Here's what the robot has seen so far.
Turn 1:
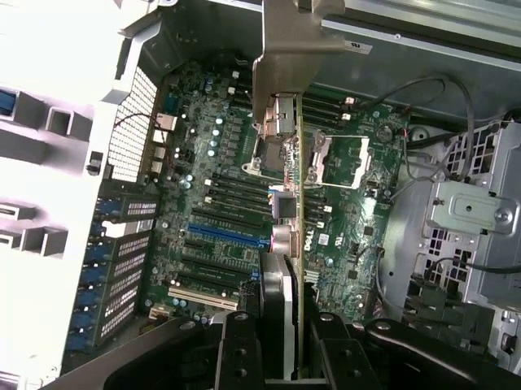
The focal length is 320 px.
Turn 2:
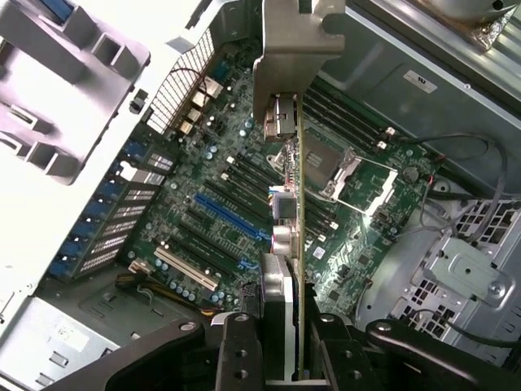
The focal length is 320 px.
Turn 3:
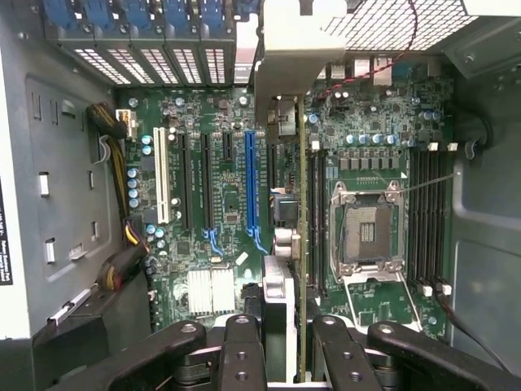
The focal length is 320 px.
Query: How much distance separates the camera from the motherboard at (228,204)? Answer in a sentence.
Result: The estimated depth of the motherboard at (228,204) from the camera is 30.7 centimetres.
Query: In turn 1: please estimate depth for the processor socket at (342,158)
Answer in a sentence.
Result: The distance between the lens and the processor socket at (342,158) is 40.5 centimetres.
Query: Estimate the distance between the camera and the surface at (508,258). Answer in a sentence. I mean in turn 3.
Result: From where the picture was taken, the surface at (508,258) is about 26.5 centimetres away.
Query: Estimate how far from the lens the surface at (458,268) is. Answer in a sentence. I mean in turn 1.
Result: The surface at (458,268) sits 34.7 centimetres from the camera.
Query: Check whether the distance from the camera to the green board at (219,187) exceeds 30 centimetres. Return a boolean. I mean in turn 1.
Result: true
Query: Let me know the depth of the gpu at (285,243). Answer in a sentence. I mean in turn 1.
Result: From the look of it, the gpu at (285,243) is 14.2 centimetres from the camera.
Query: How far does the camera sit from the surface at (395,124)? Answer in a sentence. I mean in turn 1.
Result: The surface at (395,124) is at a depth of 40.6 centimetres.
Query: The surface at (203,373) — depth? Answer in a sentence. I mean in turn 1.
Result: The scene depth at the surface at (203,373) is 9.7 centimetres.
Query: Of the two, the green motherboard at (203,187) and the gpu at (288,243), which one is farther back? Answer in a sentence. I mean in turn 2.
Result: From the camera's viewpoint, the farther of the green motherboard at (203,187) and the gpu at (288,243) is the green motherboard.
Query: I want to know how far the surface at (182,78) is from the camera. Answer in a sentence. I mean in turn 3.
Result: The surface at (182,78) is at a depth of 26.8 centimetres.
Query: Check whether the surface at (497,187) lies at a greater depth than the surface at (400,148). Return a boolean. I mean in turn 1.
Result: false
